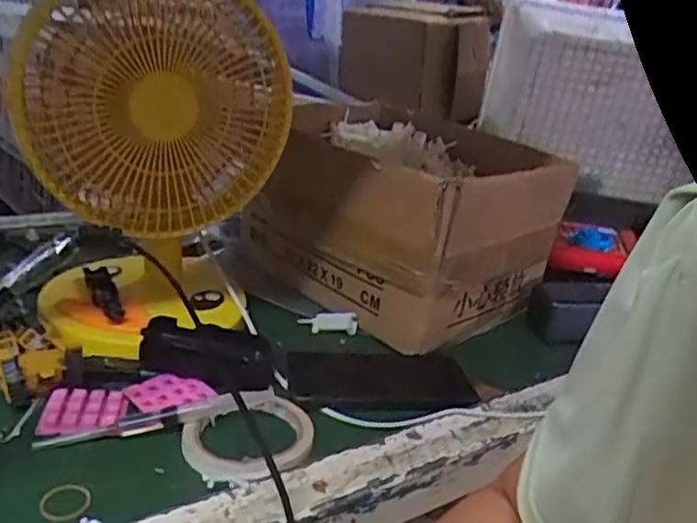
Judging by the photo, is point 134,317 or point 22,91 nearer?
point 22,91

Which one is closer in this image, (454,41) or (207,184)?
(207,184)

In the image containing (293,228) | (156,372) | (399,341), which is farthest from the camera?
(293,228)

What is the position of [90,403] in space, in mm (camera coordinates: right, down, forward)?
(-198, 109, 514)

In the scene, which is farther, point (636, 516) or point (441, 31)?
point (441, 31)

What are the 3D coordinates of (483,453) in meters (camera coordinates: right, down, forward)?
(0.106, 0.151, 0.525)

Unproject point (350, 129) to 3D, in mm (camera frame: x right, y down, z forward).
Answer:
(3, -166, 845)

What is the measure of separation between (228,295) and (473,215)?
253mm

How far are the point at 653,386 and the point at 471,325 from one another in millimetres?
429

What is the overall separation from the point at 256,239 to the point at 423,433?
0.332 metres

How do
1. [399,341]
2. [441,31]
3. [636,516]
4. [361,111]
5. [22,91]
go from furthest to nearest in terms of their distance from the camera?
[441,31] → [361,111] → [399,341] → [22,91] → [636,516]

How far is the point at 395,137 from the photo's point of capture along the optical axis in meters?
0.821

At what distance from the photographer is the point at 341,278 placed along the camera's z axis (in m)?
0.689

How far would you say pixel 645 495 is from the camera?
26.4cm

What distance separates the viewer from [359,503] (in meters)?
0.459

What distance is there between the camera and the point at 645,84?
1.203 metres

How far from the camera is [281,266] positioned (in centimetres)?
72.7

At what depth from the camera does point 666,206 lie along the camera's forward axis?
283mm

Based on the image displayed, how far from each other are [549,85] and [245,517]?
3.255ft

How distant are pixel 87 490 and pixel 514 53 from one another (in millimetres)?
1068

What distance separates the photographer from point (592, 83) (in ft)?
3.900

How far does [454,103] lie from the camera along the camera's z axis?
4.580ft

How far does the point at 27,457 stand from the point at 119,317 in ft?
0.511
